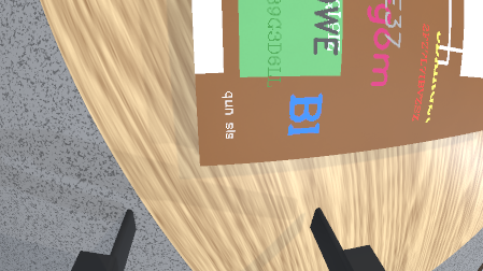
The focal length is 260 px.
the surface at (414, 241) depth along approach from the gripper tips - 8 millimetres
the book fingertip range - 96 millimetres
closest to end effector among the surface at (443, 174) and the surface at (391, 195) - The surface at (391, 195)
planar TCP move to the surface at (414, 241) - 154 millimetres right and 56 millimetres down
